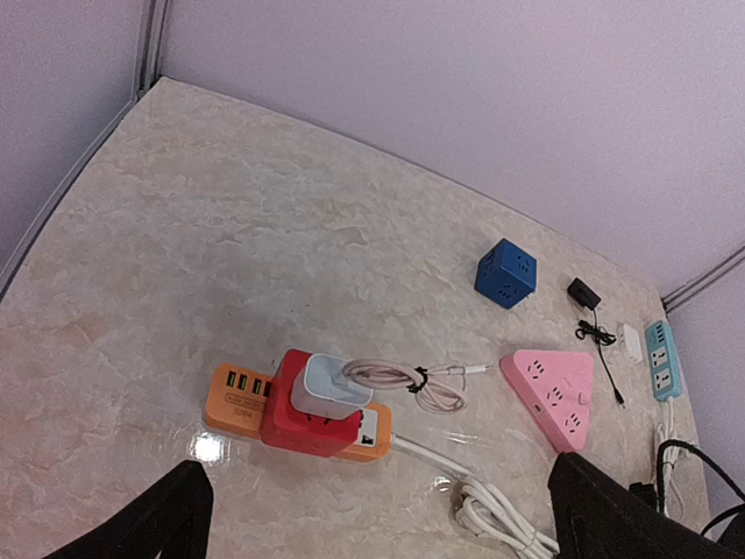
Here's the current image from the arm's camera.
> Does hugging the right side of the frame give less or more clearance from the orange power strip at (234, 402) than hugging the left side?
more
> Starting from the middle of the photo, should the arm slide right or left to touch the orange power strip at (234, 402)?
left
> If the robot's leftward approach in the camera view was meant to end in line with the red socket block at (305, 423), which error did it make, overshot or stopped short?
stopped short
